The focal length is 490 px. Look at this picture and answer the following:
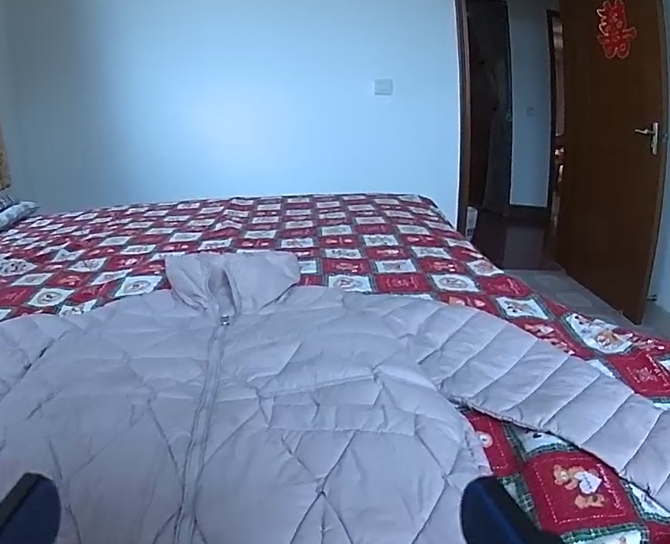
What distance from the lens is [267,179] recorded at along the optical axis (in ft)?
8.54

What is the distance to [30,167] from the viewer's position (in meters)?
2.42

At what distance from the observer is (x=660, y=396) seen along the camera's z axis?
1.552ft

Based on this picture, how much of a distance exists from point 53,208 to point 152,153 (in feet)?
2.32

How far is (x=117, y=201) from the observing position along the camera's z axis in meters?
2.54

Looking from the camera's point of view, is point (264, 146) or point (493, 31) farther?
point (493, 31)

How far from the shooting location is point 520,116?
163.53 inches

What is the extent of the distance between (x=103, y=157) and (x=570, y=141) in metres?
2.79

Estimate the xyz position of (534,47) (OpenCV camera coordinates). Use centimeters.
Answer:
(194.5, -215.2, 396.2)

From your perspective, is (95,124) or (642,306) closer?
(642,306)

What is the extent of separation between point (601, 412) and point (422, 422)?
0.20 m

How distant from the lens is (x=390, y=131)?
8.458ft

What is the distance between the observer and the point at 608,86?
7.277 feet

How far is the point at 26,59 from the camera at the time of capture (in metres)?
2.22

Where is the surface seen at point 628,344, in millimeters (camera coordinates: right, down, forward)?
(413, 82, 578)

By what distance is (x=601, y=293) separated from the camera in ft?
8.17

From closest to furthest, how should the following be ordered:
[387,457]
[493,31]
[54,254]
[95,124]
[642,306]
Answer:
[387,457] → [54,254] → [642,306] → [95,124] → [493,31]

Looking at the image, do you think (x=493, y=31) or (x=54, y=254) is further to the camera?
(x=493, y=31)

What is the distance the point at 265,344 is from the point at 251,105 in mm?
2205

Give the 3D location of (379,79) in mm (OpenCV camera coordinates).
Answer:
(266, -1046, 2486)

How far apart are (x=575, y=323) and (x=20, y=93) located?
2.94 m

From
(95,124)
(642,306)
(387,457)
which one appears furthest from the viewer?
(95,124)

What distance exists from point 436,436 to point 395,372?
8.9cm
